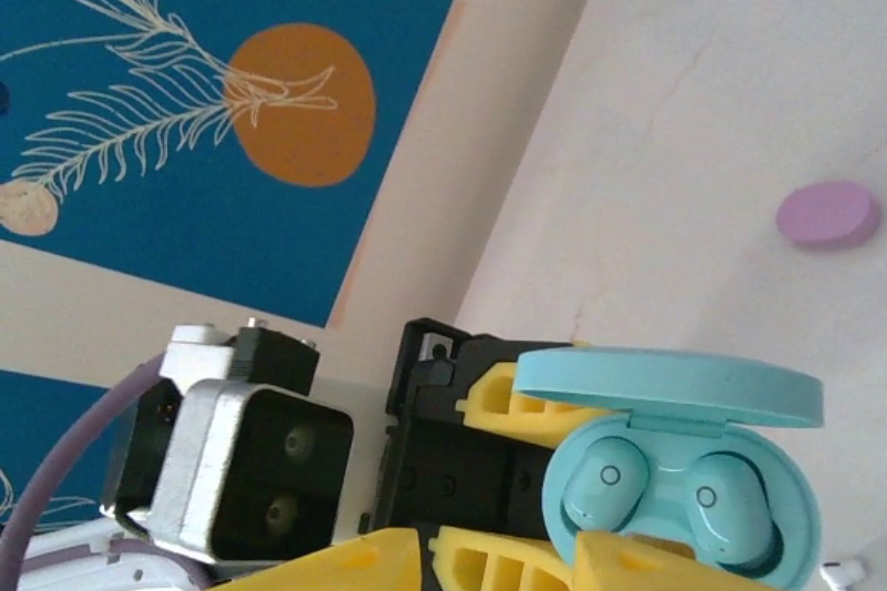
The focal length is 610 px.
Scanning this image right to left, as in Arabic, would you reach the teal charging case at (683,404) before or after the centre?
Before.
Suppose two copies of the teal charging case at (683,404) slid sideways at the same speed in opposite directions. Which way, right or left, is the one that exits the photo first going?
Right.
